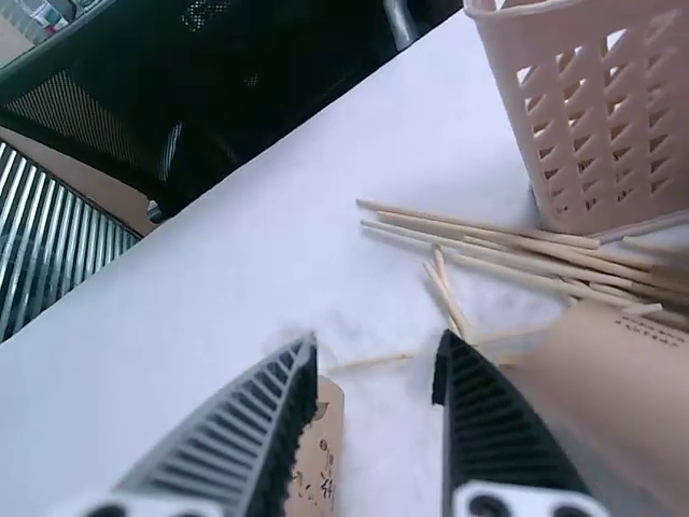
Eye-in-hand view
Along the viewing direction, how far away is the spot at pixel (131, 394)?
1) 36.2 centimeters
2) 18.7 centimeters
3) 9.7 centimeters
1
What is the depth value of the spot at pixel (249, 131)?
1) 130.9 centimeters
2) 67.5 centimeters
2
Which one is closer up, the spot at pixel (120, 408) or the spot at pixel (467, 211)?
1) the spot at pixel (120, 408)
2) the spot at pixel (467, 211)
2
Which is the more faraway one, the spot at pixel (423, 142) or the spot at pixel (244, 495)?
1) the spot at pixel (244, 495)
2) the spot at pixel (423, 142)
2
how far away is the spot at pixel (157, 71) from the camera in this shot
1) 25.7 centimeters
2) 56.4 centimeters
2
